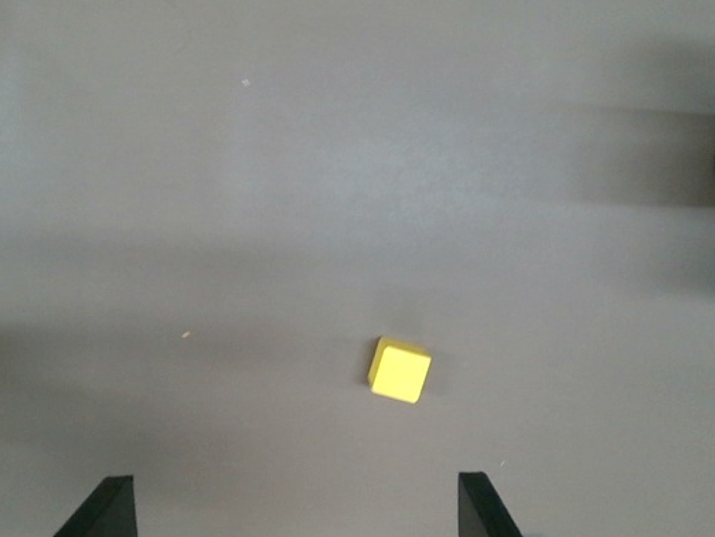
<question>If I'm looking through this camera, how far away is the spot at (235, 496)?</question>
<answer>about 0.621 meters</answer>
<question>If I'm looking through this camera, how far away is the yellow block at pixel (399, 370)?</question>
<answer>about 0.564 meters</answer>
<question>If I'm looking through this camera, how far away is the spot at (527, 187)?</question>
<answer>about 0.599 meters</answer>
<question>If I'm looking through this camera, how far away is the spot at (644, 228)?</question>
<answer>about 0.614 meters</answer>
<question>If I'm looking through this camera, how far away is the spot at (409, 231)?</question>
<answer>about 0.597 meters</answer>
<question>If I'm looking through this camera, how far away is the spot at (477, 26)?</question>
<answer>about 0.574 meters</answer>
